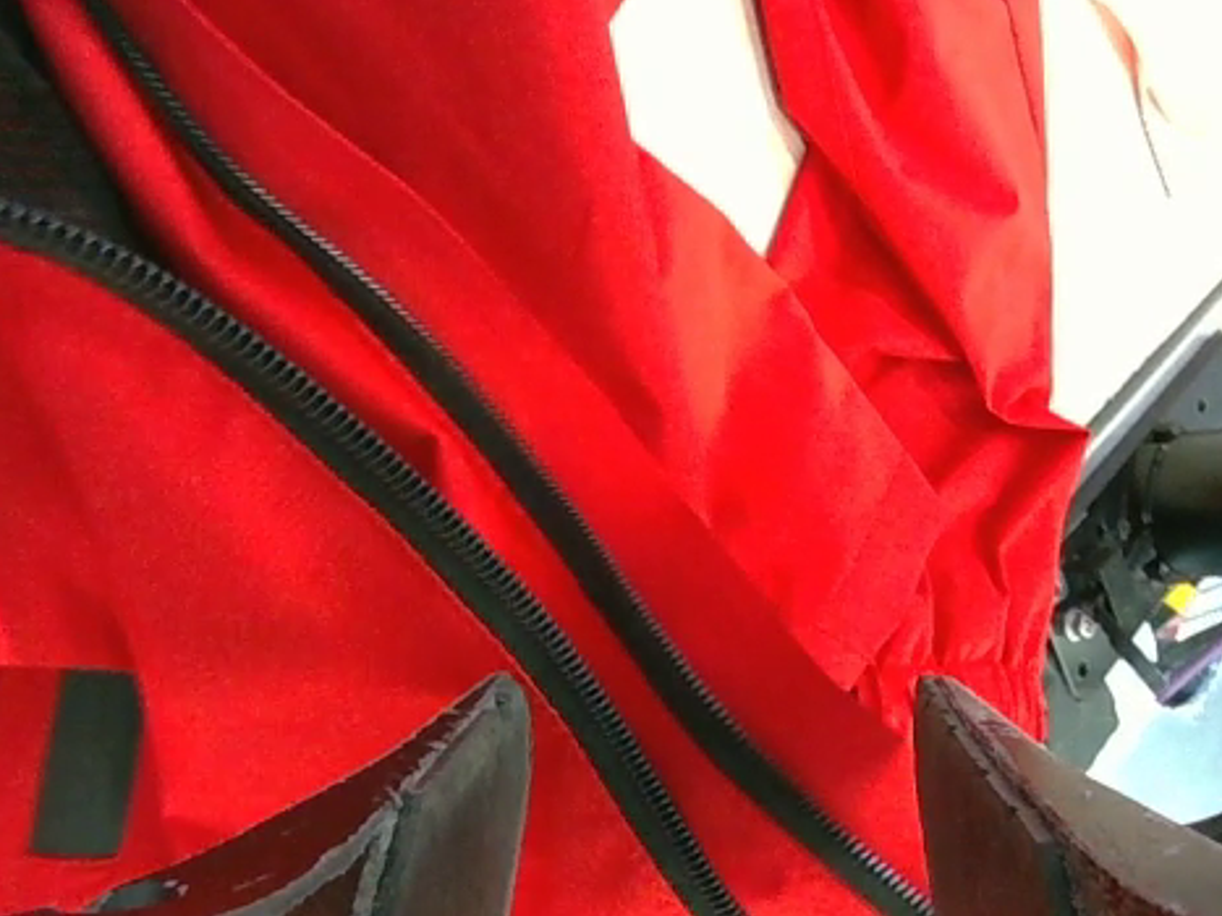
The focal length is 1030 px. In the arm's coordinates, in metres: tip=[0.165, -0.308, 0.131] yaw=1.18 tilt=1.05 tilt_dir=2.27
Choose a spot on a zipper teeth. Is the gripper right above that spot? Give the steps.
Zipper teeth: pixel (95, 255)
Where the gripper would land: (677, 696)
Gap right in the picture ≈ -0.075 m
Gap up in the picture ≈ 0.060 m
Picture right, in the arm's axes = (cos(yaw), sin(yaw)) = (cos(1.18), sin(1.18)) = (0.381, 0.925)
Picture up, in the arm's axes = (-sin(yaw), cos(yaw)) = (-0.925, 0.381)
Move = gap right × picture right + gap up × picture up = -0.075 × (0.381, 0.925) + 0.060 × (-0.925, 0.381) = (-0.084, -0.047) m
Target = tip + move = (0.165, -0.308) + (-0.084, -0.047) = (0.081, -0.355) m
Distance to move = √((-0.084)² + (-0.047)²) = 0.096 m
Lined up (within 0.02 m)? 0.096 ≥ 0.02, so no
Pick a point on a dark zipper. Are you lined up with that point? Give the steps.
Dark zipper: pixel (870, 878)
Where the gripper would land: (677, 696)
Gap right in the picture ≈ 0.025 m
Gap up in the picture ≈ -0.030 m
Picture right, in the arm's axes = (cos(yaw), sin(yaw)) = (cos(1.18), sin(1.18)) = (0.381, 0.925)
Picture up, in the arm's axes = (-sin(yaw), cos(yaw)) = (-0.925, 0.381)
Move = gap right × picture right + gap up × picture up = 0.025 × (0.381, 0.925) + (-0.030) × (-0.925, 0.381) = (0.037, 0.012) m
Target = tip + move = (0.165, -0.308) + (0.037, 0.012) = (0.202, -0.296) m
Distance to move = √(0.037² + 0.012²) = 0.039 m
Lined up (within 0.02 m)? 0.039 ≥ 0.02, so no
